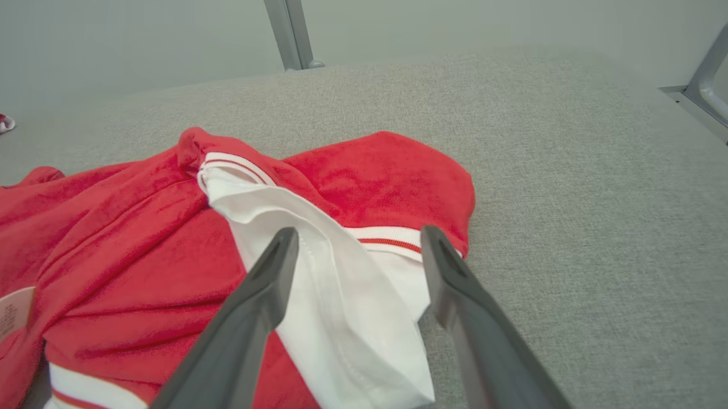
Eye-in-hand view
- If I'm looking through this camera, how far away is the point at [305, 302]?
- About 12.5 cm.
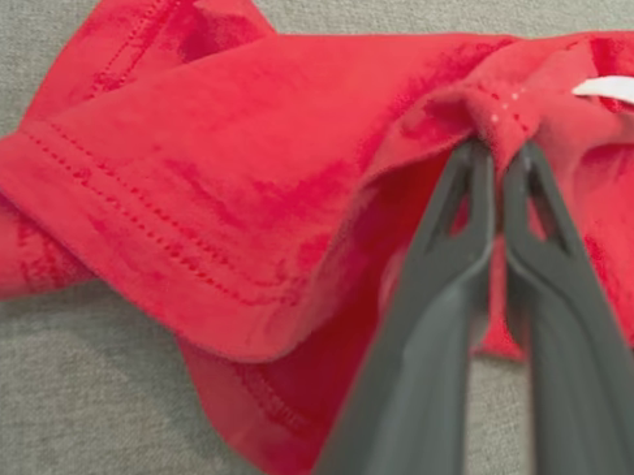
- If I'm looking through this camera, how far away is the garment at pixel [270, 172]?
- About 15.6 cm.
